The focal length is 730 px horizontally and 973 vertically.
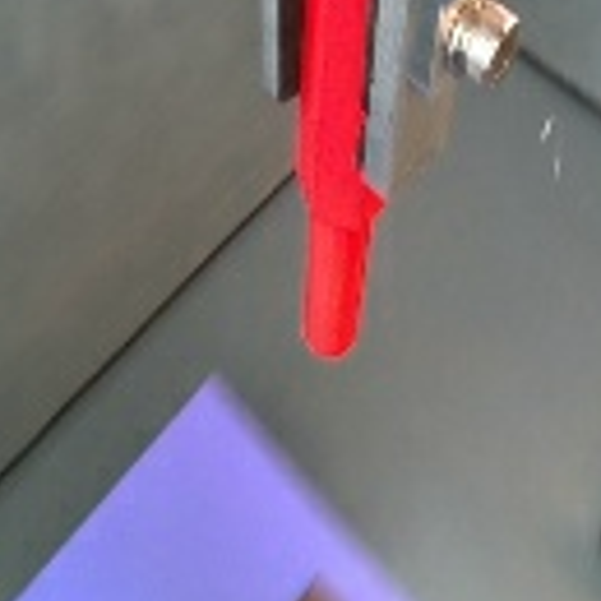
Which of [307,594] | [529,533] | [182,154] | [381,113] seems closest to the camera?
[381,113]

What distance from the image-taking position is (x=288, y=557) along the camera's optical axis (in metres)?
0.358

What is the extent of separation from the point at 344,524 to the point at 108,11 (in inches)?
10.87

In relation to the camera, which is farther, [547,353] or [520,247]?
[520,247]

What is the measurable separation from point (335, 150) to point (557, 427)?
344 mm

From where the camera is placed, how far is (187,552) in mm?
358

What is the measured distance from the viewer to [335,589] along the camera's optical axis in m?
0.350

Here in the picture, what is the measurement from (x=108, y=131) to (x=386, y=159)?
0.353m

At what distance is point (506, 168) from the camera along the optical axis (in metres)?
0.541

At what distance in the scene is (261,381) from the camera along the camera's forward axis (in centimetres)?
46.1

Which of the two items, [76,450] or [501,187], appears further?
[501,187]

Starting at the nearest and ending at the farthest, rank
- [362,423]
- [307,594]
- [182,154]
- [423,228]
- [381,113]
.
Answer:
[381,113] → [307,594] → [362,423] → [182,154] → [423,228]

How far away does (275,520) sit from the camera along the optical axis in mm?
365

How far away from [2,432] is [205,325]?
0.132 metres

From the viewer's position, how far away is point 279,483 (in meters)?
0.374

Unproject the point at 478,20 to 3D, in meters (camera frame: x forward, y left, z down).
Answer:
(0.111, -0.028, -0.033)

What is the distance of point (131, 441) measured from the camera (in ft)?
1.457

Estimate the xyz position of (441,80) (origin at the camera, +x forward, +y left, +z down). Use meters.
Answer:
(0.118, -0.023, -0.027)

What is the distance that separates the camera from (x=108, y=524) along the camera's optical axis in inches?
14.37

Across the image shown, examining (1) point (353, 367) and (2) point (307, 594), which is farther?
(1) point (353, 367)

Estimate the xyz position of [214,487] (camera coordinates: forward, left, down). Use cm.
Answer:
(37.3, 4.3, 7.1)

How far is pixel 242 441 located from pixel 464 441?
0.470ft

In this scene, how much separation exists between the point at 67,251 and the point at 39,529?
0.123 m
